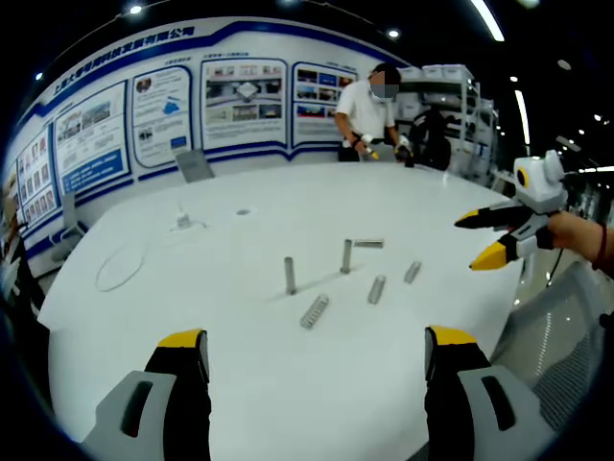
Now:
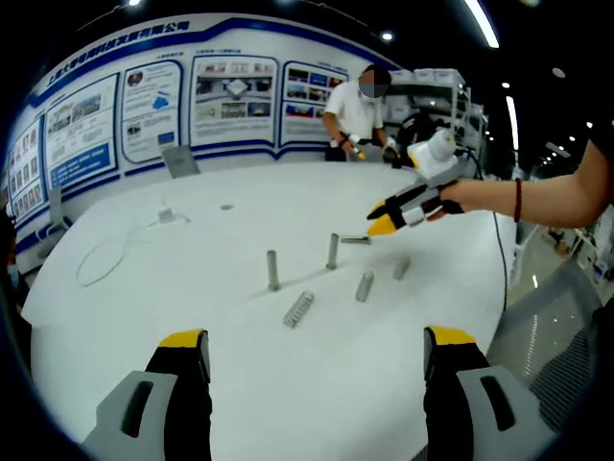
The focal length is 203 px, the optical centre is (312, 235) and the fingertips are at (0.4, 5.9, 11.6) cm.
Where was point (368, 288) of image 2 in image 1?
[380, 291]
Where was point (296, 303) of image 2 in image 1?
[312, 306]
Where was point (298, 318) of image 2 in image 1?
[314, 321]
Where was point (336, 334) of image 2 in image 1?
[349, 335]
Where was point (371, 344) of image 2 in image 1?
[382, 344]
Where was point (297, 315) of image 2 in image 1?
[313, 318]
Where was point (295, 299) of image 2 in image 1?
[311, 302]
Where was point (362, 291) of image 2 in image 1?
[374, 294]
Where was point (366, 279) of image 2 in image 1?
[379, 282]
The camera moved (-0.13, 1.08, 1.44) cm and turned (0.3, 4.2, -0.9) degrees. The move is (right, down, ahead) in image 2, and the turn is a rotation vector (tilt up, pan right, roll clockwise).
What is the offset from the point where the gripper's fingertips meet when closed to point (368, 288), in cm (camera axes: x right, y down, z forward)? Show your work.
Match in image 1: (380, 291)
Lens distortion: small
Without the rotation = (380, 291) rotated by (-0.3, -4.2, 0.9) degrees = (363, 292)
Parallax in x = 363 - 368 = -5 px, too small to triangulate
Depth ~ 27.0 cm
Right of the camera ~ 7.9 cm
Down from the camera ~ 7.4 cm
From the fingertips = (right, down, depth) - fingertips = (7.9, 7.4, 27.0) - (0.4, 5.9, 11.6) = (7.5, 1.5, 15.4) cm
Between the fingers? no
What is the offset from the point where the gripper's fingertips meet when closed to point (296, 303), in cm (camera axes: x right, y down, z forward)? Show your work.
Match in image 1: (312, 306)
Lens distortion: small
Without the rotation = (312, 306) rotated by (-0.3, -4.2, 0.9) degrees = (296, 307)
Parallax in y = 307 - 303 = 4 px, too small to triangulate
Depth ~ 24.0 cm
Right of the camera ~ -1.9 cm
Down from the camera ~ 8.3 cm
From the fingertips = (right, down, depth) - fingertips = (-1.9, 8.3, 24.0) - (0.4, 5.9, 11.6) = (-2.3, 2.4, 12.4) cm
Between the fingers? no
